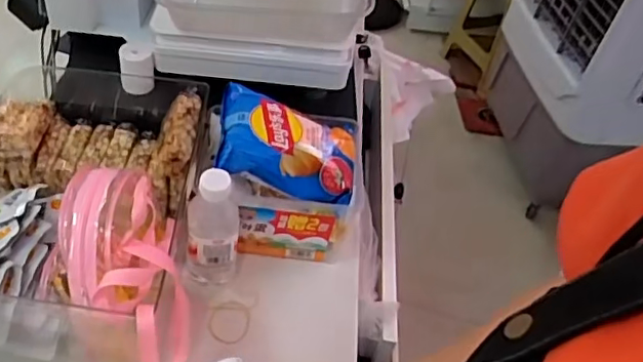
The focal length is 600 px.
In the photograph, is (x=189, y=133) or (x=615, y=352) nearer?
(x=615, y=352)

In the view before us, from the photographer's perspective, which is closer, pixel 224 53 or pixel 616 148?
pixel 224 53

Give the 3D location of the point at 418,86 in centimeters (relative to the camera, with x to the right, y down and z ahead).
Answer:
(17.7, -18.0, 116.1)

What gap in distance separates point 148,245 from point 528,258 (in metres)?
1.35

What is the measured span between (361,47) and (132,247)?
610mm

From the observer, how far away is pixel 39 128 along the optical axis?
68.4 cm

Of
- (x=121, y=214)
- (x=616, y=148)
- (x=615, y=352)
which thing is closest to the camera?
(x=615, y=352)

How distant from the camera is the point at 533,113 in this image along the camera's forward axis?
177.1 centimetres

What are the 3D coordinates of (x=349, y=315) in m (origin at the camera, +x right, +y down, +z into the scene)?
(0.028, 0.153, 0.709)

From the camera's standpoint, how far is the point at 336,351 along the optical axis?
0.67m

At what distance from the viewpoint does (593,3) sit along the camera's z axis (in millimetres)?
1478

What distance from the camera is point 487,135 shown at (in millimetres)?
1956

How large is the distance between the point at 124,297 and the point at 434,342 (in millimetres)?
1076

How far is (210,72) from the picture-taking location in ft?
2.44

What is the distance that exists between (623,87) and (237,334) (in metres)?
1.16

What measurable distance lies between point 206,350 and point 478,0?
176.2cm

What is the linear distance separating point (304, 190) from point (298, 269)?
0.374 ft

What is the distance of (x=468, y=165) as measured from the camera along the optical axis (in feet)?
5.95

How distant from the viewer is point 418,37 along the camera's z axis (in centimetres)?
225.4

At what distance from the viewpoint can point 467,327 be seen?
4.968 feet

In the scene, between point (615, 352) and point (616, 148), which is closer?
point (615, 352)

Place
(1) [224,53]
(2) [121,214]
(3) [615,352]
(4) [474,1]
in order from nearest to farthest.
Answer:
(3) [615,352], (2) [121,214], (1) [224,53], (4) [474,1]

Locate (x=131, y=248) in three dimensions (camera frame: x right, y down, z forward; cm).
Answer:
(-17.0, 6.1, 51.8)
